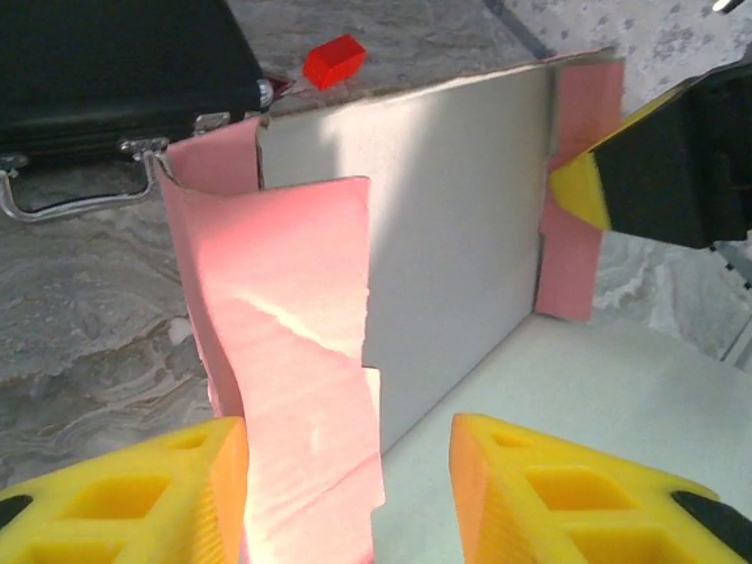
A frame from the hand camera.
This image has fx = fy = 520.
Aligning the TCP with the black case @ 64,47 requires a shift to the left.
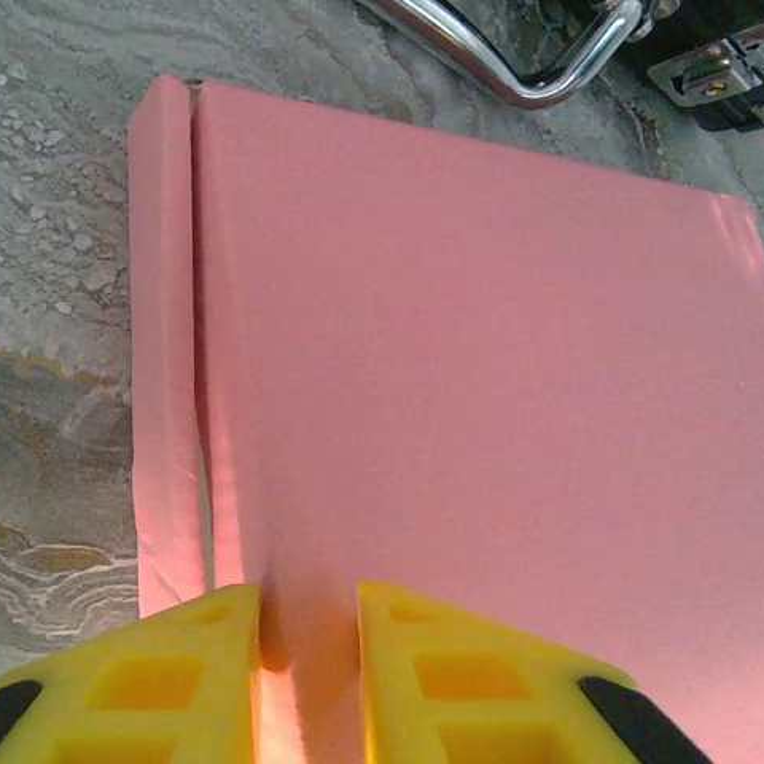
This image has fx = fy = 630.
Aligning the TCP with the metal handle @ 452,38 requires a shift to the right.
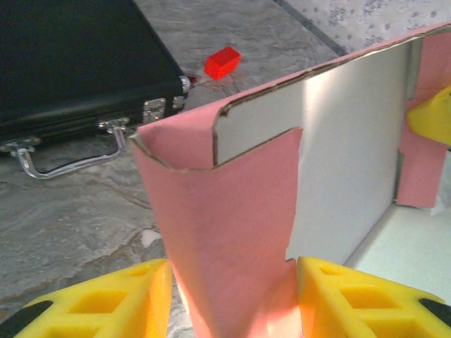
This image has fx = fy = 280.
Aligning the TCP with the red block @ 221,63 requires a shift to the left.
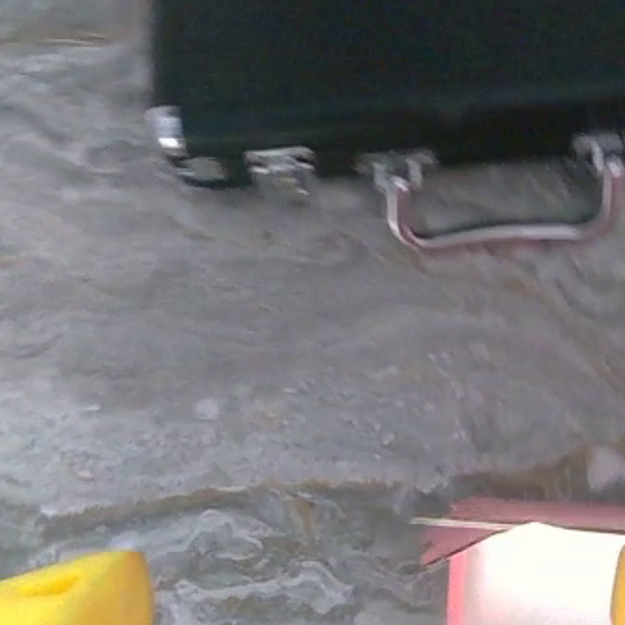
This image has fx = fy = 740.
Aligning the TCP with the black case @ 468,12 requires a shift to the right.
